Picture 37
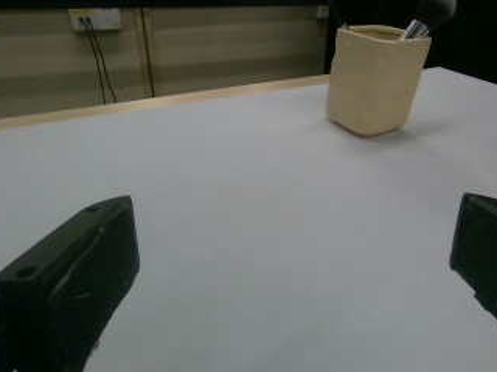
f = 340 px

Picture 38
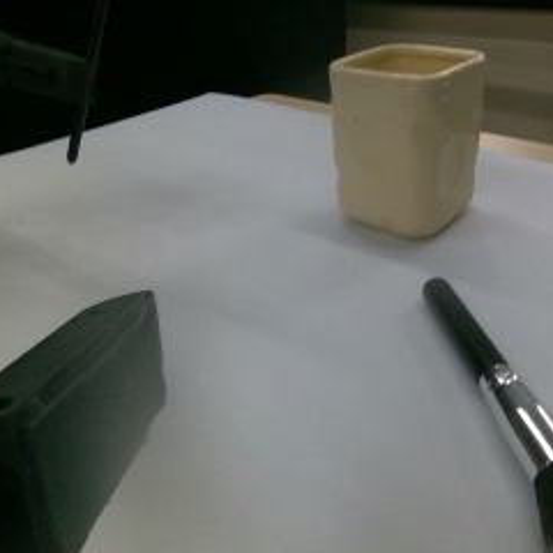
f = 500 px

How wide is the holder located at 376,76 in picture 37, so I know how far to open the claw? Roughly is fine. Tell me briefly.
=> The span of the holder located at 376,76 in picture 37 from edge to edge is 9cm.
